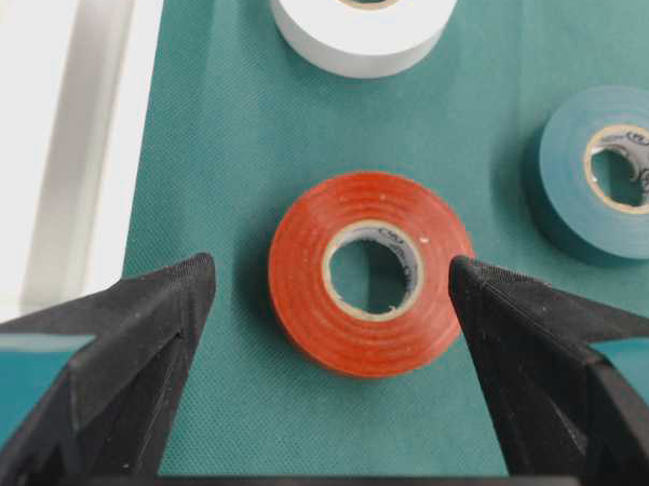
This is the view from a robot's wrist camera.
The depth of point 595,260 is 26.1cm.
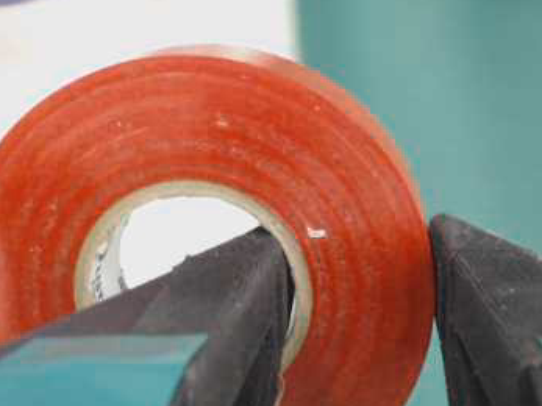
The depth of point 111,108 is 12.8cm.
